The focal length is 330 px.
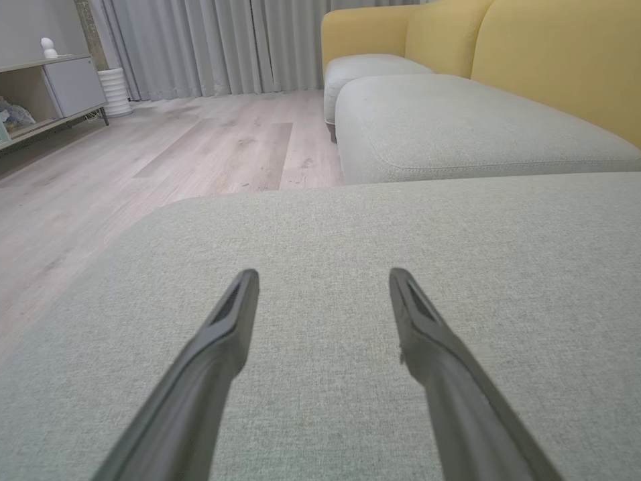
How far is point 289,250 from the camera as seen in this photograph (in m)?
0.312

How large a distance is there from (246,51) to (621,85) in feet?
10.850

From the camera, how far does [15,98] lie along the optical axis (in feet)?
6.567

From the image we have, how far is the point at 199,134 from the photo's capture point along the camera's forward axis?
2.163 meters

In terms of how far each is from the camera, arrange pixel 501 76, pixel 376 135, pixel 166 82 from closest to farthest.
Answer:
pixel 376 135 < pixel 501 76 < pixel 166 82

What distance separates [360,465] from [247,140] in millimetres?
2025

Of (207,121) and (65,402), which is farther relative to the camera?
(207,121)

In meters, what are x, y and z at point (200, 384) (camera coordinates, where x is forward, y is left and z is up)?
(0.065, 0.024, -0.029)

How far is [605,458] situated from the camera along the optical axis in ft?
0.492

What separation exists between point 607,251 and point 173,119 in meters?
2.868

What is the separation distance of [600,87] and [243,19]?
3259 mm

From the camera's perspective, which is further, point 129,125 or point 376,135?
point 129,125

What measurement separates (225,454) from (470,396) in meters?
0.154

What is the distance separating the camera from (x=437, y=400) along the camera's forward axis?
0.071m

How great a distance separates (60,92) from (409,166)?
8.068 feet

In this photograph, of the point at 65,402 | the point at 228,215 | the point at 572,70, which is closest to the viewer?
the point at 65,402

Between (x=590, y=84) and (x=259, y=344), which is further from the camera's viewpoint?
(x=590, y=84)

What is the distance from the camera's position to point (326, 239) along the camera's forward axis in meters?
0.323

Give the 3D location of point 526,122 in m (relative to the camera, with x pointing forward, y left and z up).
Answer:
(0.691, -0.436, 0.251)

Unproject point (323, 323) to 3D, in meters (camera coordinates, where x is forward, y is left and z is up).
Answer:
(0.232, -0.002, -0.059)

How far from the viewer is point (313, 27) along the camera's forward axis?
321.4 centimetres

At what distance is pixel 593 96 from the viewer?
0.798m

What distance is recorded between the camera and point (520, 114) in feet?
2.438
